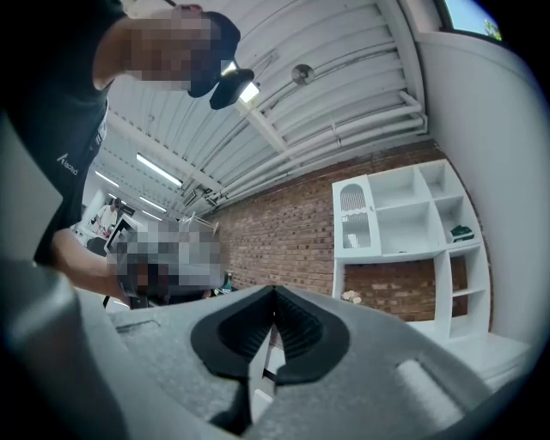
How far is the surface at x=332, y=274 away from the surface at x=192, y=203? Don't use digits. four hundred nineteen centimetres
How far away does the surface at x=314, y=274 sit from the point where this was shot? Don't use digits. one hundred twenty centimetres
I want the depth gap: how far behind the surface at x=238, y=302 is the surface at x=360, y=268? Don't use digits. eighty-seven centimetres
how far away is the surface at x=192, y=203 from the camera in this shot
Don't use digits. three hundred sixty-eight centimetres
